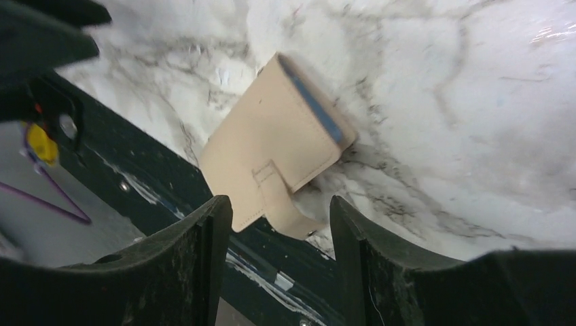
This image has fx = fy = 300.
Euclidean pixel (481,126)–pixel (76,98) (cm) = 38.5
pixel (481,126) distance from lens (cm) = 15.3
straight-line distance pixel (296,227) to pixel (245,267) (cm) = 10.6
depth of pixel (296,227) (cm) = 19.4
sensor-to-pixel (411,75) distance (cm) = 16.2
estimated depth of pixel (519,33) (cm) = 13.5
